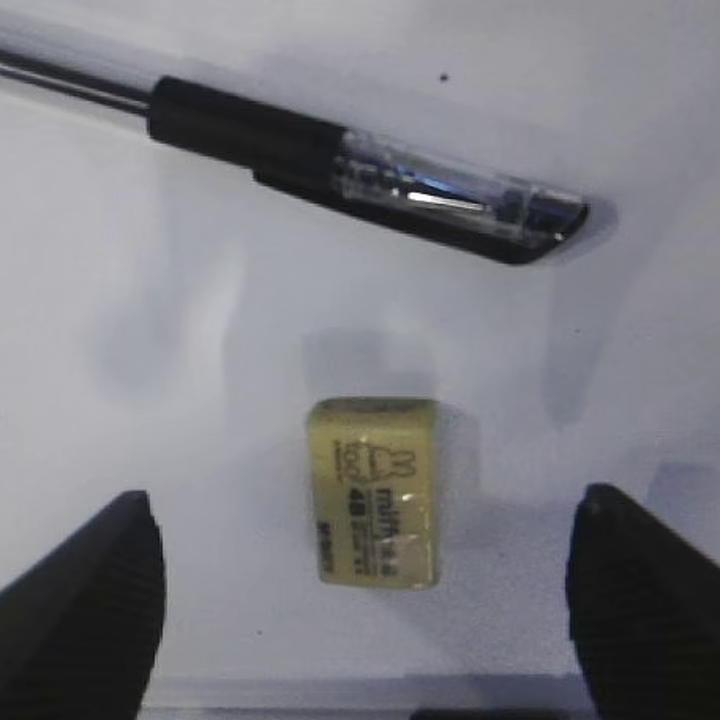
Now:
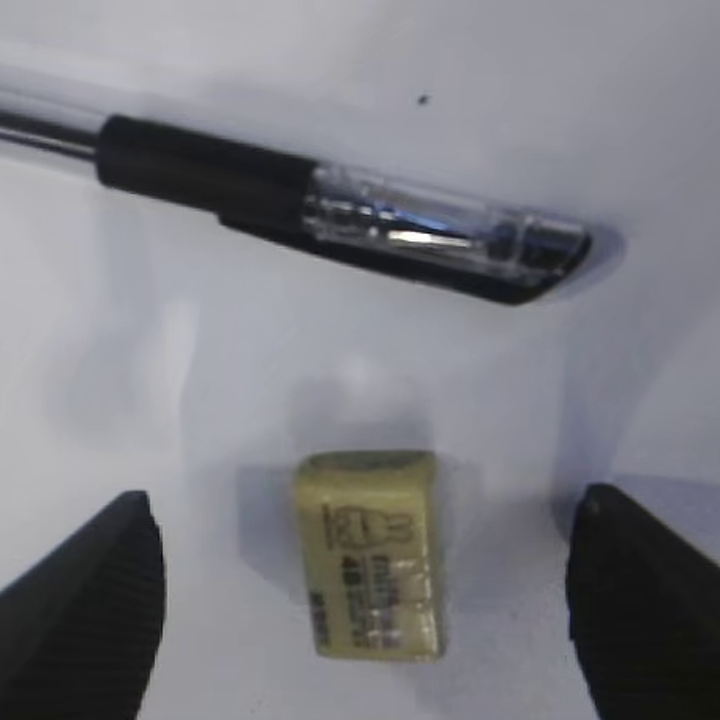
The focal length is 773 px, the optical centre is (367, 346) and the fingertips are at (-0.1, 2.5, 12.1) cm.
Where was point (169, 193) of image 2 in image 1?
[212, 149]
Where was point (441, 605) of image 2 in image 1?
[437, 538]
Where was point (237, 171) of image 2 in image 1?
[276, 131]
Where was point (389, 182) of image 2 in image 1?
[410, 149]
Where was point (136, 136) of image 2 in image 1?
[184, 96]
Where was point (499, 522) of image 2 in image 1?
[494, 468]
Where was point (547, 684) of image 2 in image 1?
[532, 621]
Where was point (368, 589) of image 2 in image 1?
[371, 520]
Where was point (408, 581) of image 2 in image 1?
[408, 514]
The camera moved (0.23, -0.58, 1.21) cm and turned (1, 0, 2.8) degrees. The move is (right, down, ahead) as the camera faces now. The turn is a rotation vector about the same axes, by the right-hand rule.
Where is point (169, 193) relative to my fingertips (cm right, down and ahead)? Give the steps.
Match in image 1: (212, 149)
Lens distortion: small
Without the rotation = (212, 149) rotated by (-1, 0, -2.8) degrees = (204, 171)
Parallax in x = 204 - 169 = 35 px
Pixels from centre = 204 - 367 = -163 px
Depth = (focal length * move right - pixels from centre * move ahead) / parallax = (773 * 0.23 - (-163) * 1.21) / 35 = (177.79 - (-197.23)) / 35 = 375.02 / 35 = 10.7 cm
Right of the camera = (x - centre x) * depth / focal length = (169 - 367) * 10.7 / 773 = -2.7 cm
Down from the camera = (y - centre y) * depth / focal length = (193 - 346) * 10.7 / 773 = -2.1 cm
Offset = (right, down, depth) - fingertips = (-2.7, -2.1, 10.7) - (-0.1, 2.5, 12.1) = (-2.6, -4.6, -1.4) cm
Would the fingertips close on that exact spot? no
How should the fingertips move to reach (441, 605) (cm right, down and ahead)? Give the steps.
Match in image 1: (437, 538)
Lens distortion: small
Without the rotation = (437, 538) rotated by (-1, 0, -2.8) degrees = (447, 549)
Parallax in y = 549 - 605 = -56 px
Pixels from centre = 549 - 346 = 203 px
Depth = (focal length * move down - pixels from centre * move ahead) / parallax = (773 * (-0.58) - 203 * 1.21) / (-56) = (-448.34 - 245.63) / (-56) = -693.97 / (-56) = 12.4 cm
Right of the camera = (x - centre x) * depth / focal length = (441 - 367) * 12.4 / 773 = 1.2 cm
Down from the camera = (y - centre y) * depth / focal length = (605 - 346) * 12.4 / 773 = 4.2 cm
Offset = (right, down, depth) - fingertips = (1.2, 4.2, 12.4) - (-0.1, 2.5, 12.1) = (1.3, 1.7, 0.3) cm
Would the fingertips close on that exact spot? maybe
